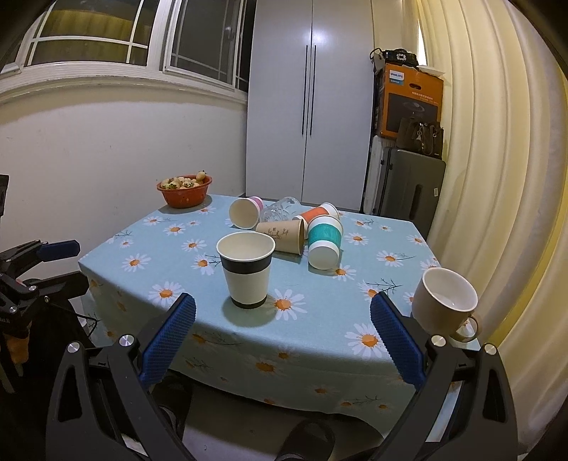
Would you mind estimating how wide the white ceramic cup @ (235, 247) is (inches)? 2.4in
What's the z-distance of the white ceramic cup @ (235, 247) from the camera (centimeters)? 29.7cm
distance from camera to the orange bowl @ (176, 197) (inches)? 23.2in
